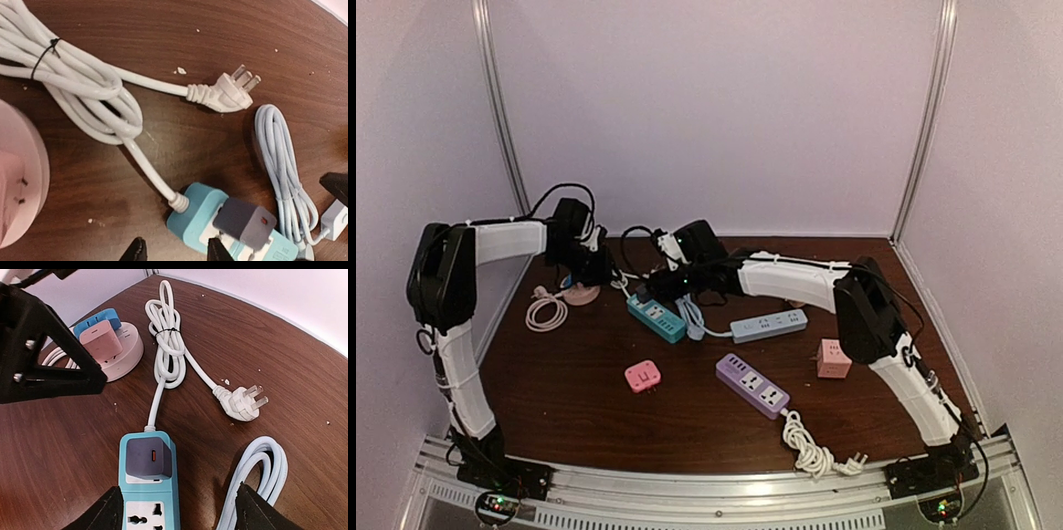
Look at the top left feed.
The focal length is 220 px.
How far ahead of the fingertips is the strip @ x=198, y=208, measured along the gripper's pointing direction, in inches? Still 2.1 inches.
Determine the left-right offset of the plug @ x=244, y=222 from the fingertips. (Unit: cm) 4.4 centimetres right, approximately.
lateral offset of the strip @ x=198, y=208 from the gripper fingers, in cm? Close to 1.6 centimetres right.
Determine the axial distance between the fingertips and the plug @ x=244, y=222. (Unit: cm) 3.2 centimetres in the pointing direction.
